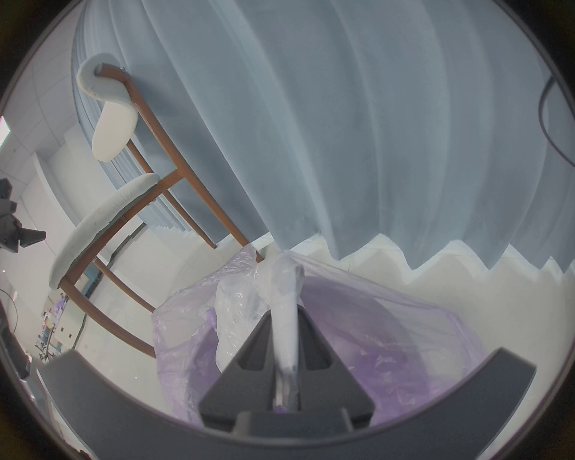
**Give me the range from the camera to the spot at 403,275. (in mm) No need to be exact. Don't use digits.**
three hundred twenty-four millimetres

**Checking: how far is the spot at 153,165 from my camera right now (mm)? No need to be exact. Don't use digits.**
four hundred thirty-eight millimetres

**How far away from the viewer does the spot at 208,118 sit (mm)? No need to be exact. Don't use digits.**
two hundred forty-seven millimetres

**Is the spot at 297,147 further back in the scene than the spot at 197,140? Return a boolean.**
false

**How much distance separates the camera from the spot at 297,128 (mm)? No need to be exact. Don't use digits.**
one hundred ninety-nine millimetres

